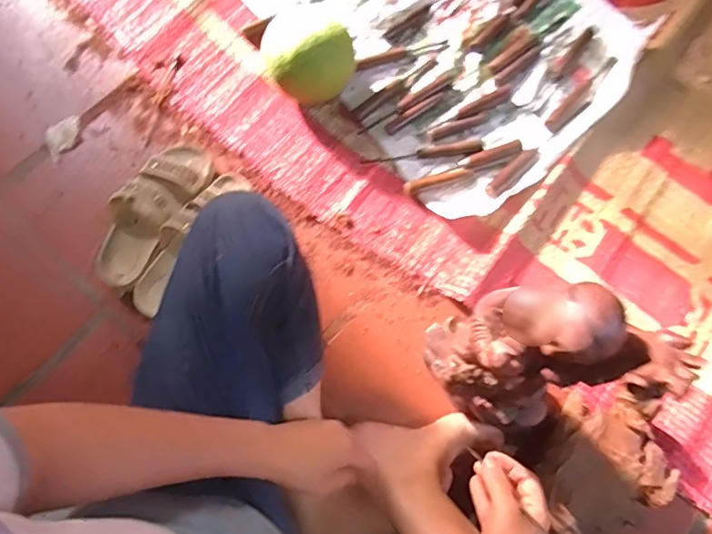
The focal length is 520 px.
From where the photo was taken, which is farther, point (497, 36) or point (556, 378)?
point (497, 36)

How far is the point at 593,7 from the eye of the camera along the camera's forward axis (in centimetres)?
88.0

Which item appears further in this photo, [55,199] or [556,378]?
[55,199]

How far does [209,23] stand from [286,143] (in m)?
0.258

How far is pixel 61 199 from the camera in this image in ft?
2.505

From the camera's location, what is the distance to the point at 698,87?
0.839 meters

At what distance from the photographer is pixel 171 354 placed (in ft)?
1.655

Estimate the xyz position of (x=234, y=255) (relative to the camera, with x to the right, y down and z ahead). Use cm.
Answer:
(-12.2, -1.1, 52.4)

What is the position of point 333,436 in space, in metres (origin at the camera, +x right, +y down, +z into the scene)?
(-0.022, 0.167, 0.511)

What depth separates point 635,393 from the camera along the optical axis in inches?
11.55

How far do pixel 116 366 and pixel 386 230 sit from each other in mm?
423

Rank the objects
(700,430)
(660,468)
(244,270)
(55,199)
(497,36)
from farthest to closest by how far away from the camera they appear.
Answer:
(497,36)
(55,199)
(700,430)
(660,468)
(244,270)

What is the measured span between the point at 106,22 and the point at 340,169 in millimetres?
467

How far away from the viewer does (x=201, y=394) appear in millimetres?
488

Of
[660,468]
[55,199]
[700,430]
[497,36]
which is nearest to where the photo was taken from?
[660,468]

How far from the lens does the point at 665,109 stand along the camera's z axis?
32.58 inches

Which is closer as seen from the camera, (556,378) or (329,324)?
(556,378)

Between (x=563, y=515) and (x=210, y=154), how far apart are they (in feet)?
2.204

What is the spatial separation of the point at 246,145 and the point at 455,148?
1.057ft

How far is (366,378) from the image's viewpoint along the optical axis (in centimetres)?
71.2

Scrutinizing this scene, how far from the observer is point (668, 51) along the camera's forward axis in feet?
2.788

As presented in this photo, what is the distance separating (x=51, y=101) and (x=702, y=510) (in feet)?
3.589

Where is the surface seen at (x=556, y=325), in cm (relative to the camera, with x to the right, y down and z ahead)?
(12.7, 3.7, 32.9)
